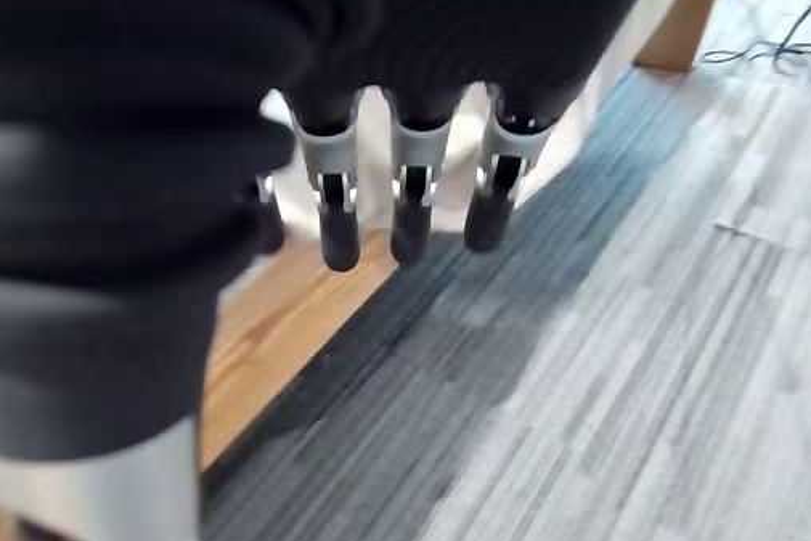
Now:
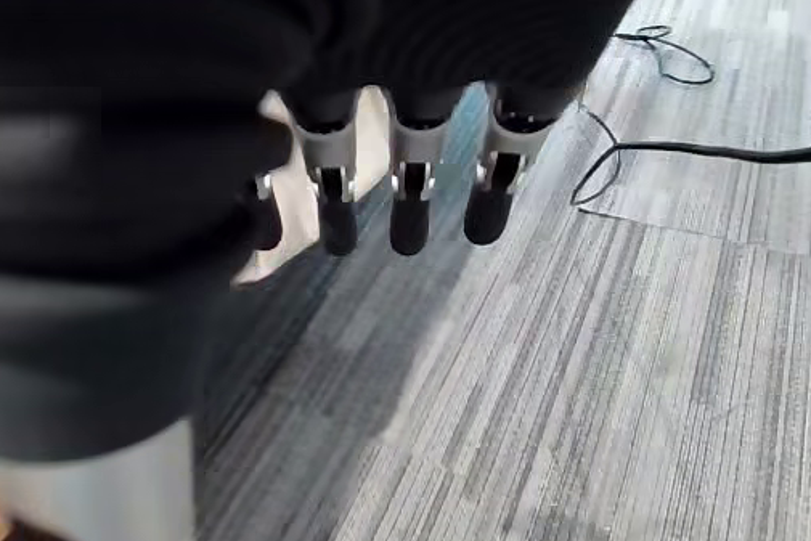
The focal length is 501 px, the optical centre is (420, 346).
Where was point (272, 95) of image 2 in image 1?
on the gripper
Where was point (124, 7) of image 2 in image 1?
out of view
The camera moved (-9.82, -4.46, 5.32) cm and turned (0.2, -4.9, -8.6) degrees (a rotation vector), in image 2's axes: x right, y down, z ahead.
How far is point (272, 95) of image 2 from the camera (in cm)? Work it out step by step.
In image 1: it moves with the camera, so can't triangulate
Estimated depth: about 9.8 cm
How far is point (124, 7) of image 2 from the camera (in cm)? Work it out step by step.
In image 1: out of view, so can't triangulate
Estimated depth: about 98.3 cm
